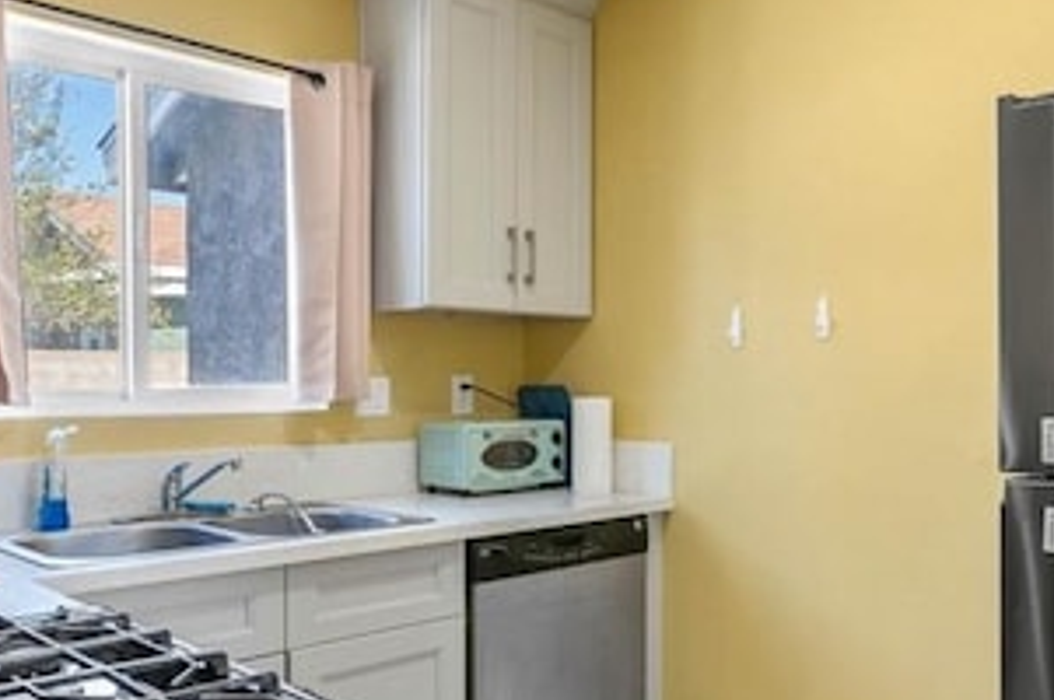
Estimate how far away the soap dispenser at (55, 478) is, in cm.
239.3
